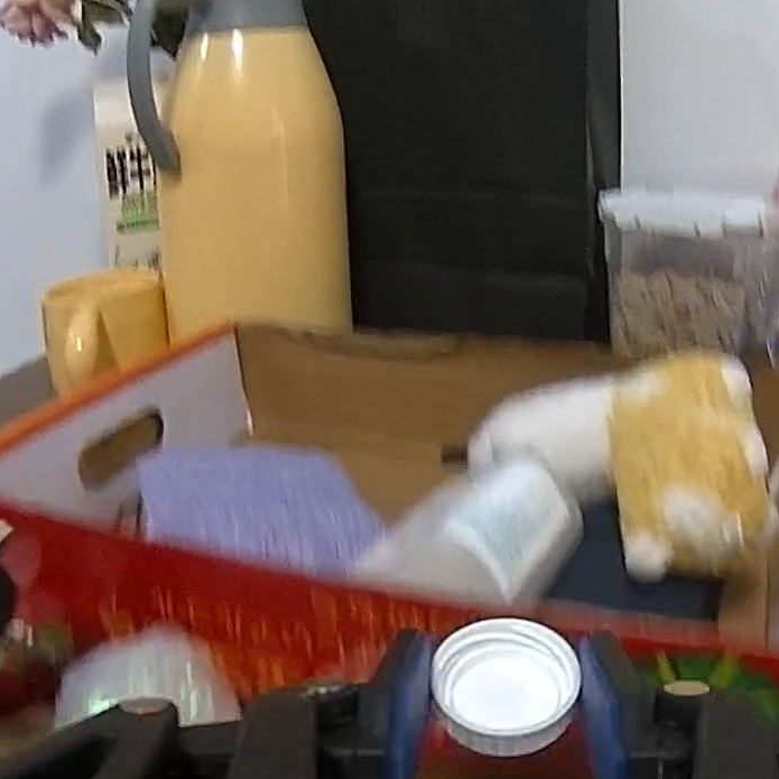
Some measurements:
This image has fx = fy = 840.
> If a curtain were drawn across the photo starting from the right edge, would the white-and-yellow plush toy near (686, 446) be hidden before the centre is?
yes
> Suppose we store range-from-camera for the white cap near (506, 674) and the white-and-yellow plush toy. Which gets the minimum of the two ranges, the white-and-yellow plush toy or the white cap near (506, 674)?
the white cap
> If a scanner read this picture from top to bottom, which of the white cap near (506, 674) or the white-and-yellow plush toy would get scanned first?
the white-and-yellow plush toy
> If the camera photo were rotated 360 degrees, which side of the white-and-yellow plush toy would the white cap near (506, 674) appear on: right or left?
left
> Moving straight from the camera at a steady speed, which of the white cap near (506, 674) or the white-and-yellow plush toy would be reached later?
the white-and-yellow plush toy
